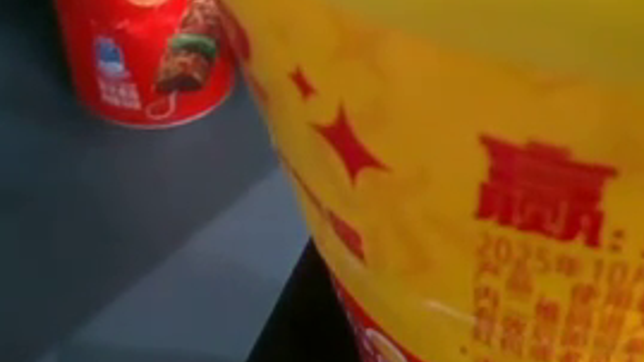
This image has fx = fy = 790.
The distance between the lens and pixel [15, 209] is 31 cm.
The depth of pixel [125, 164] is 33 cm.
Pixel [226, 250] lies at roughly 31 cm from the camera.
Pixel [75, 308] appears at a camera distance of 29 cm.
